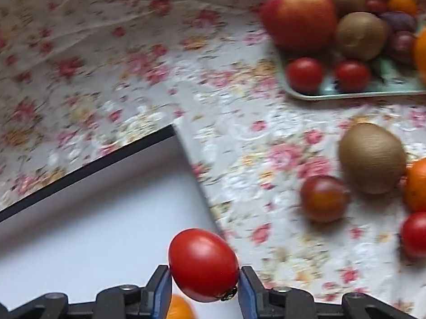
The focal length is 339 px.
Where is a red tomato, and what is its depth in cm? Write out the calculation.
Location: (202, 264)
Edge pixels: (203, 229), (203, 302)
Span in the image = 302 - 229 = 73 px
Actual span ≈ 2.9 cm
Distance from the camera = focal length · actual span / span in the image = 339 · 2.9 / 73 = 13.5 cm
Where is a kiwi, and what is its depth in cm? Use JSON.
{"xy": [372, 158], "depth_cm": 21.3}
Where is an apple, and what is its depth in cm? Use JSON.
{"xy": [298, 15], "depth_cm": 26.1}
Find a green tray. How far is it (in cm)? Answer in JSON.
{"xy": [370, 87], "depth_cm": 28.0}
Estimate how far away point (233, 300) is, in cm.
22.6
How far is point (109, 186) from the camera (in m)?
0.281
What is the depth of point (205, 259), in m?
0.124
